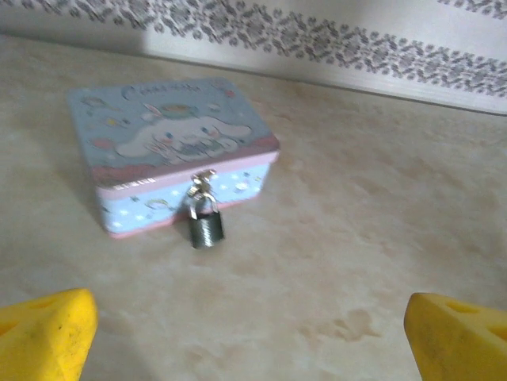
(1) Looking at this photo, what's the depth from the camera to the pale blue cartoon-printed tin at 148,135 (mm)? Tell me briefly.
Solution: It's 274 mm away.
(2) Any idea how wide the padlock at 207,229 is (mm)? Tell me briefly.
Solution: Probably around 30 mm.
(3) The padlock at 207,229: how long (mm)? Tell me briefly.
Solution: Approximately 51 mm.
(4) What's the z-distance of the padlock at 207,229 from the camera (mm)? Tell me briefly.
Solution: 290 mm or so.
